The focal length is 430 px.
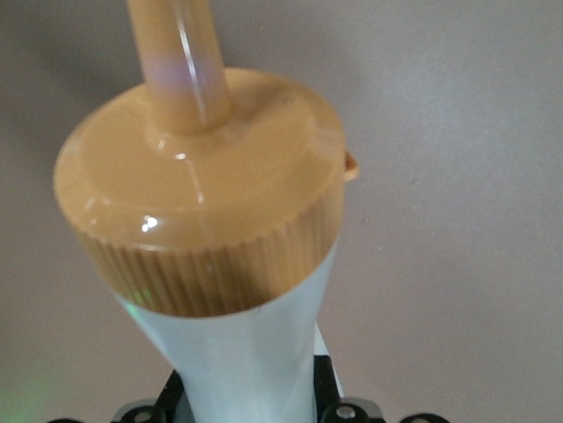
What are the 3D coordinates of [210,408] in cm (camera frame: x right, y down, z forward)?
(-1.8, 5.0, 10.6)

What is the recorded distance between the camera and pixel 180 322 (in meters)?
0.107

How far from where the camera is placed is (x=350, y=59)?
13.23 inches

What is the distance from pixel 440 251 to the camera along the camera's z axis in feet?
1.243

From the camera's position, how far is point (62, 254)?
43.2cm

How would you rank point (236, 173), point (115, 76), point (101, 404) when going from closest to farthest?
point (236, 173)
point (115, 76)
point (101, 404)

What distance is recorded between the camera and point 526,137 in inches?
13.30

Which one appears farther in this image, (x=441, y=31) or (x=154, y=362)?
(x=154, y=362)

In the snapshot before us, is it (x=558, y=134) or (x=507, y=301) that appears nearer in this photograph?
(x=558, y=134)

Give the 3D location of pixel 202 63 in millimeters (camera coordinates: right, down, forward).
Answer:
(-57, -107, 309)

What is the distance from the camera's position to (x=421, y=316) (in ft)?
1.322

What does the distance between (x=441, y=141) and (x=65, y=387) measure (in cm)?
49.2

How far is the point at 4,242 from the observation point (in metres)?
0.437

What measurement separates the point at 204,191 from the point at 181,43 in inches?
8.78

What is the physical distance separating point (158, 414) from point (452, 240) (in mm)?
320

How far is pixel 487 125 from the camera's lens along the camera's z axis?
1.111 ft

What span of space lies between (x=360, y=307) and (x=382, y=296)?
24 millimetres

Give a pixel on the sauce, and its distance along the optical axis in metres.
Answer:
(244, 383), 0.096 metres
